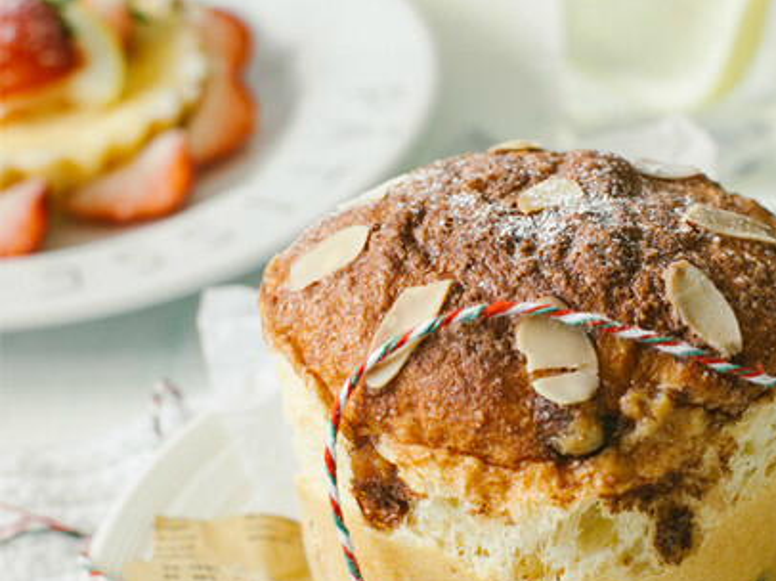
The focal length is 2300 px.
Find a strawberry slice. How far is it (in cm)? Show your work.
Pixel: (222, 90)
Endpoints: (216, 159), (230, 12)
Size in the image = sqrt((230 - 216)**2 + (159 - 12)**2) = 148 px
Physical size ~ 3.5 cm
Distance = focal length * physical size / size in the image = 2300 * 3.5 / 148 = 54.4 cm
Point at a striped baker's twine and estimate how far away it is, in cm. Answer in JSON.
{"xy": [343, 526], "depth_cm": 37.3}
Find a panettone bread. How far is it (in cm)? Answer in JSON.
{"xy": [555, 436], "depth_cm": 36.6}
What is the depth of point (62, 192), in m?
0.528
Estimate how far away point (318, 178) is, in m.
0.518
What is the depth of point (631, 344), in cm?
36.9
